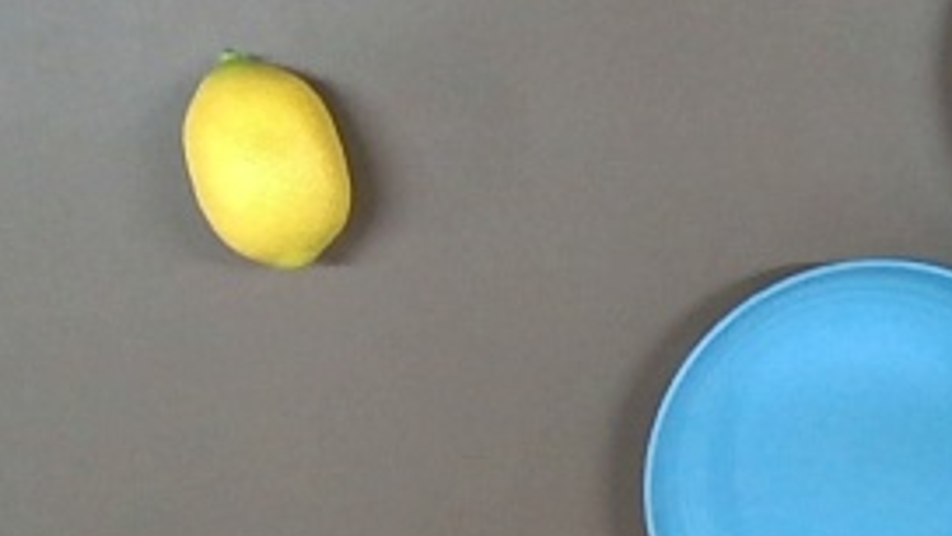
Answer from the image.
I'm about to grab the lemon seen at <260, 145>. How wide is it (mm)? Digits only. 62
